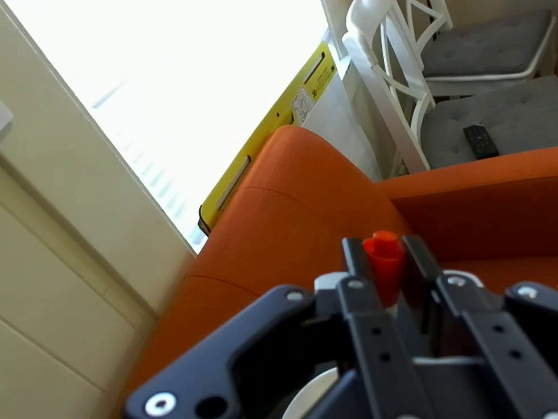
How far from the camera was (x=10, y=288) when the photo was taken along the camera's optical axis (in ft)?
1.46

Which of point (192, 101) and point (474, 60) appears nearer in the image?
point (192, 101)

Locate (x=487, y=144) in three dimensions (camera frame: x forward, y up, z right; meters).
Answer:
(1.098, 0.172, 0.553)

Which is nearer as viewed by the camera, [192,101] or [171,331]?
[171,331]

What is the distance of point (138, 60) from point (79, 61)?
0.302 feet

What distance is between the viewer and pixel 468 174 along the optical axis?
815 millimetres

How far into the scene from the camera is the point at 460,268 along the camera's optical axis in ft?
2.93

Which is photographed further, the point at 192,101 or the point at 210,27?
the point at 210,27

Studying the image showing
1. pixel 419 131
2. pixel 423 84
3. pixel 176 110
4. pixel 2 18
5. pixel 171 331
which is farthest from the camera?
pixel 423 84

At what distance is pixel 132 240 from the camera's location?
1.850 feet

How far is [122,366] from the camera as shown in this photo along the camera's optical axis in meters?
0.55

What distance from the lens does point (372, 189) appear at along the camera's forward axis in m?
0.84

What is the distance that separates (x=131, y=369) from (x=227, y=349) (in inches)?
20.55

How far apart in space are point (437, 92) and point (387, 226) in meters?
0.96

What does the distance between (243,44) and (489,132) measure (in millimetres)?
747

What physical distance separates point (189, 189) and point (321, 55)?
0.55 m

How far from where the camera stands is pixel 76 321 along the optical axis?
19.75 inches

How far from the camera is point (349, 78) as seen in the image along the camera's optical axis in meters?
1.14

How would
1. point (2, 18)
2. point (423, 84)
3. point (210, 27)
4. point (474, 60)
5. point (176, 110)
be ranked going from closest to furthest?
1. point (2, 18)
2. point (176, 110)
3. point (210, 27)
4. point (423, 84)
5. point (474, 60)

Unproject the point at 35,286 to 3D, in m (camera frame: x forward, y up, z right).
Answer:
(0.465, -0.080, -0.254)

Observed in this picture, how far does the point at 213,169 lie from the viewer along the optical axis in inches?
28.35

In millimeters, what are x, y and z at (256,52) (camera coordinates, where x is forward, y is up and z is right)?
(841, 307, -44)

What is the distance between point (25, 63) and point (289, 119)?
0.52 m
